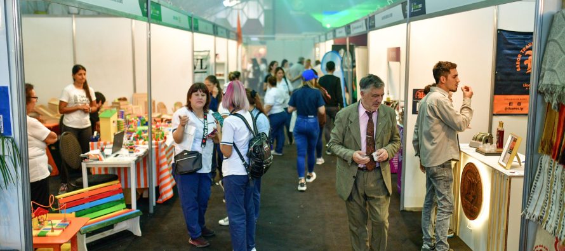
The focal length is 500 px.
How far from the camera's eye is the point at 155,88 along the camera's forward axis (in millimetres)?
8016

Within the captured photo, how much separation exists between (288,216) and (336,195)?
3.27ft

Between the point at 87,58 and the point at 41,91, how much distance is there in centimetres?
88

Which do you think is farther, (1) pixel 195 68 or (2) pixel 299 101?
(1) pixel 195 68

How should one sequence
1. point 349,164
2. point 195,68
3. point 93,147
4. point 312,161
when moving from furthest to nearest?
point 195,68 → point 312,161 → point 93,147 → point 349,164

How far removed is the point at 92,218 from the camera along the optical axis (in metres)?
4.19

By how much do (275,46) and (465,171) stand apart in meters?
14.4

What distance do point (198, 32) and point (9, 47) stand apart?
5189mm

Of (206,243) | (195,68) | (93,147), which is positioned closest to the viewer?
(206,243)

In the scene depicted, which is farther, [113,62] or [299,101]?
[113,62]

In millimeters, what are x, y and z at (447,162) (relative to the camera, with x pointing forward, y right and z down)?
(3771, 1259, 280)

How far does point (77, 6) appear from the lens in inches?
128

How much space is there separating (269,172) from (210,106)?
1419 millimetres

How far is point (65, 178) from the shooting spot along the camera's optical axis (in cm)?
559

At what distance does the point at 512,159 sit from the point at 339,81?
14.5 ft

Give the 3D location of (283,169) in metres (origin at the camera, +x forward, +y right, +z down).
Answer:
(7.45, 0.01, 0.67)

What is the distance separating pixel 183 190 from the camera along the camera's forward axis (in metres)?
4.12

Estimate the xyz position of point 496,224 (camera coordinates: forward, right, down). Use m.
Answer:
(3.58, 1.55, 0.72)

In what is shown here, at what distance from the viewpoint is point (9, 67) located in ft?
8.18

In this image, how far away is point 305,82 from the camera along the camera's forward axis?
6164 mm

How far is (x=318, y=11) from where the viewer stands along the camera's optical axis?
21.1 meters

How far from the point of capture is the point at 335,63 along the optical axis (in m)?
9.05

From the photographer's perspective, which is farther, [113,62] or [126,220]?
[113,62]
